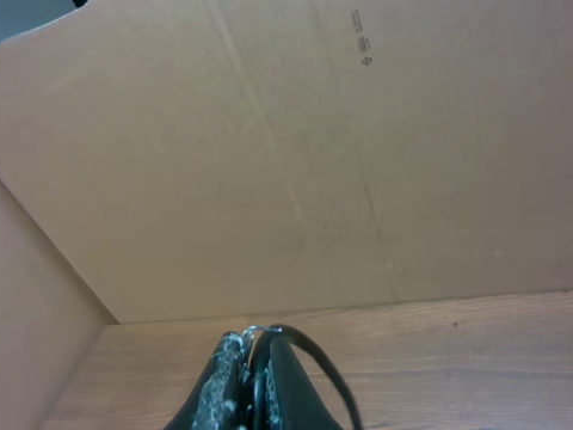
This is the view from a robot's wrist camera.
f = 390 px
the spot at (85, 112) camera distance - 28.0 inches
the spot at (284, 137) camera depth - 26.0 inches
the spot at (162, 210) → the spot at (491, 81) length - 25.2 inches
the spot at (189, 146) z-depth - 27.9 inches
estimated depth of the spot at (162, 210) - 32.4 inches
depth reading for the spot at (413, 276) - 31.2 inches
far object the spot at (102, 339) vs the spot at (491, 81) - the spot at (102, 339)
